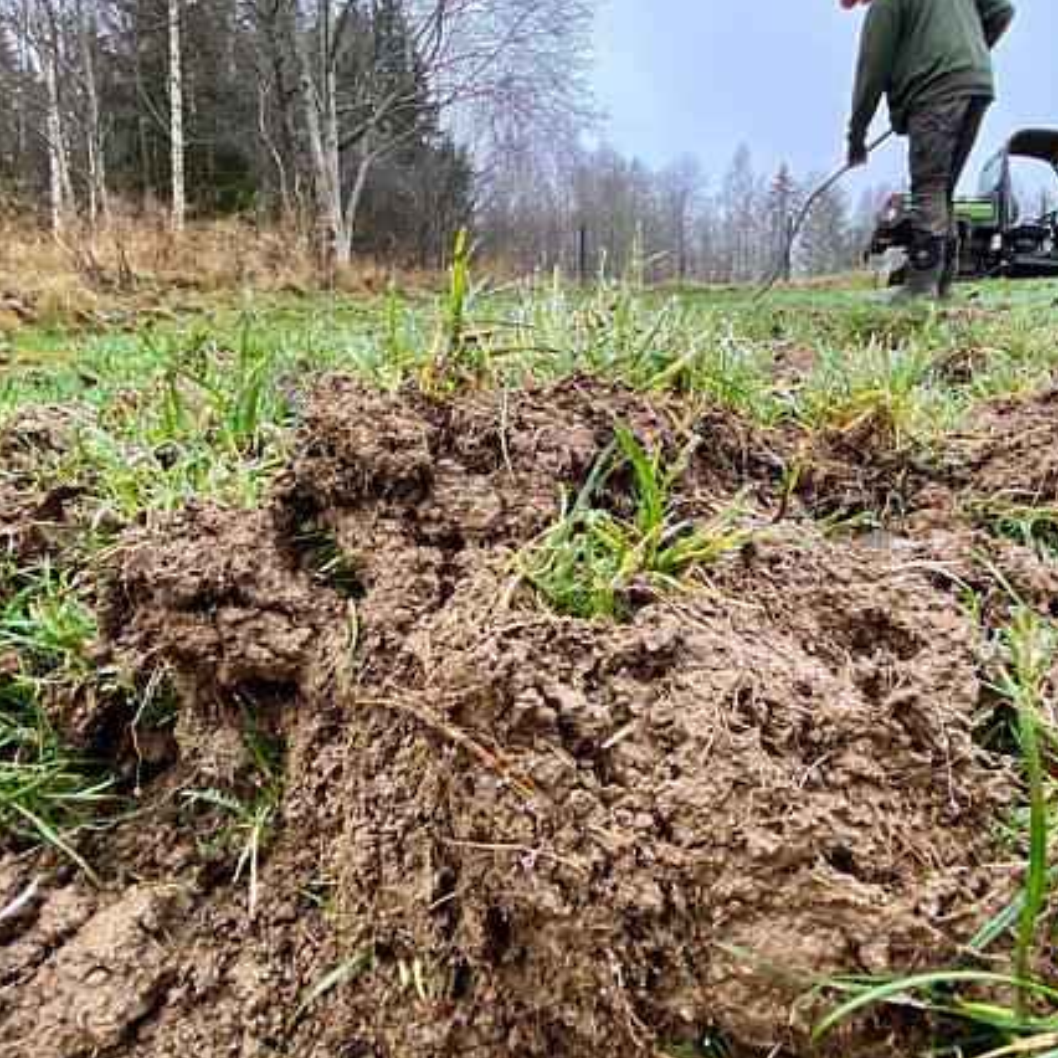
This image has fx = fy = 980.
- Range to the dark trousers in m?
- 4.98m.
